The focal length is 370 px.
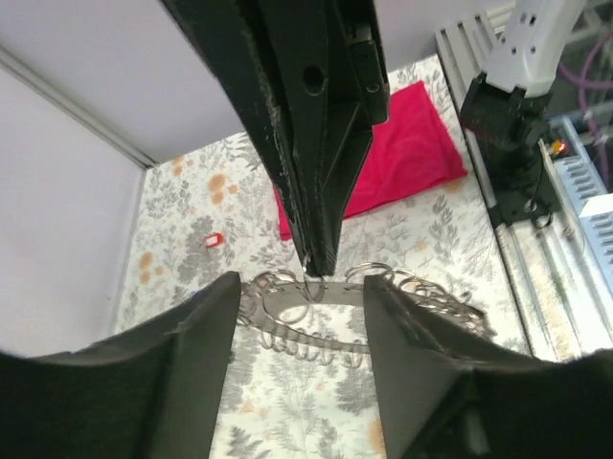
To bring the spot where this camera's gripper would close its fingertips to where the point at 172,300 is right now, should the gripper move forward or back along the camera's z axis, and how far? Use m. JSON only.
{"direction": "back", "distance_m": 0.042}

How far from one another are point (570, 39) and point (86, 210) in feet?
3.055

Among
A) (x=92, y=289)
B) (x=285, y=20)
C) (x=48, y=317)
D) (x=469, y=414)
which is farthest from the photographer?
(x=92, y=289)

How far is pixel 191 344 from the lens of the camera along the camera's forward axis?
0.104 metres

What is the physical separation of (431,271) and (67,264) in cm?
66.6

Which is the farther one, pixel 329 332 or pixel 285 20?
pixel 329 332

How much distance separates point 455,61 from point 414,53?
11.4cm

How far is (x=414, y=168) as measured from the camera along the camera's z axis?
1.871ft

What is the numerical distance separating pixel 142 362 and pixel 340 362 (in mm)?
461

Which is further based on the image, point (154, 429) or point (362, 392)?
point (362, 392)

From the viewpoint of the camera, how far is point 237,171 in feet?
2.522

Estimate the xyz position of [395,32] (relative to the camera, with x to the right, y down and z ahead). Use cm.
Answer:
(16.2, -38.0, 69.1)

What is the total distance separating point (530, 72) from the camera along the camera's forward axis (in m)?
0.379

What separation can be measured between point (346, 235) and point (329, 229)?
0.434m

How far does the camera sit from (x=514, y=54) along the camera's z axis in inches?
15.15

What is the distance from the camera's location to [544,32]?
35.9 cm

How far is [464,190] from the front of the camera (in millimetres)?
536

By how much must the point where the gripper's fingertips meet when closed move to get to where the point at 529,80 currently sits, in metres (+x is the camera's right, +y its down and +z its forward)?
(0.233, -0.179, 0.233)

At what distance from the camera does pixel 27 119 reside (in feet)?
2.313

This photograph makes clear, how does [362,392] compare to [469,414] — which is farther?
[362,392]

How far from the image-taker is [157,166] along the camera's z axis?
905 millimetres

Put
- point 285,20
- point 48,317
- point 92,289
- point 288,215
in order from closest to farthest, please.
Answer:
point 285,20 → point 288,215 → point 48,317 → point 92,289

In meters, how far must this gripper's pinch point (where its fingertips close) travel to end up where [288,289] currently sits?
0.032

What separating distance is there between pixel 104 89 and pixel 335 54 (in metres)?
0.795

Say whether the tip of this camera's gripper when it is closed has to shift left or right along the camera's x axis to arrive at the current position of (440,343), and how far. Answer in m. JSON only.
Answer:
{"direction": "right", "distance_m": 0.036}

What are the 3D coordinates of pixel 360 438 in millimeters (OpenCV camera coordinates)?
(64, 254, 459)

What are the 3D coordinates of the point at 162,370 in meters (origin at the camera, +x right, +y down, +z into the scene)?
(-0.037, 0.034, 0.093)
